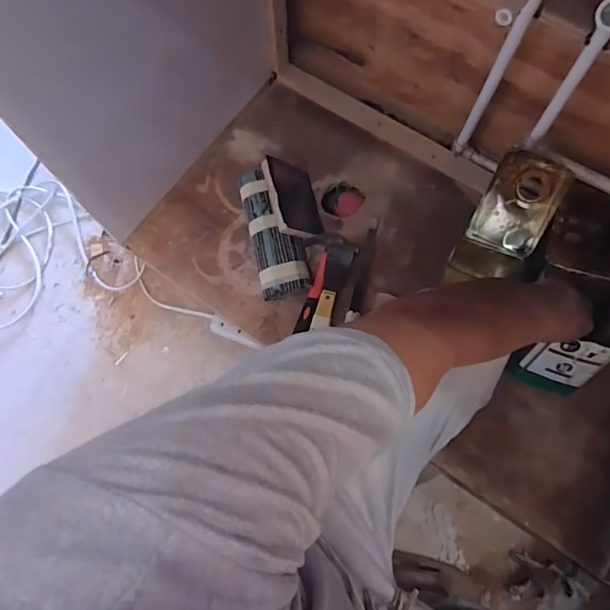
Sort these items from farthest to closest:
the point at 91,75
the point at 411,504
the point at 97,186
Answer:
the point at 411,504 > the point at 97,186 > the point at 91,75

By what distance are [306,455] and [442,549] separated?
713mm

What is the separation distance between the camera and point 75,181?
2.211ft

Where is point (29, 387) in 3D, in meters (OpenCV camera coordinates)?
(-0.530, 0.158, 0.834)

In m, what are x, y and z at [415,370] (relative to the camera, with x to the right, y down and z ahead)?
(0.074, 0.045, 0.293)

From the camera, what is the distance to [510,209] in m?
0.78

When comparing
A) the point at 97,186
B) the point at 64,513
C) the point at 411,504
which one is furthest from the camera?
the point at 411,504

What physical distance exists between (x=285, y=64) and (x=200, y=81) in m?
0.26

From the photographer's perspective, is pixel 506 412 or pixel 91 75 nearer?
pixel 91 75

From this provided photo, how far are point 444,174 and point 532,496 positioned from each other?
607mm

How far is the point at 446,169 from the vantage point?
0.87 meters

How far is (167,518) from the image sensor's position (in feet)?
0.47

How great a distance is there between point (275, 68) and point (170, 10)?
1.004 ft

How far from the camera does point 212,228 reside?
840mm

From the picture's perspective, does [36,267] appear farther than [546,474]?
Yes

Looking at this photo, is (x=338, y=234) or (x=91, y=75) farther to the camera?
(x=338, y=234)

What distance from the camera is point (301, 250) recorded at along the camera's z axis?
2.610 feet

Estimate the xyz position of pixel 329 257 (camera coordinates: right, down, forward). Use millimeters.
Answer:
(46, -87, 800)

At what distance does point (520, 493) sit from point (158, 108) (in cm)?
87.3

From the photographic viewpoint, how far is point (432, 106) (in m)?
0.88

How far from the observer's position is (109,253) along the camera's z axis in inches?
36.09

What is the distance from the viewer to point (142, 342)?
87.5cm

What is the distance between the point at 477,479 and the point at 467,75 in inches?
27.73
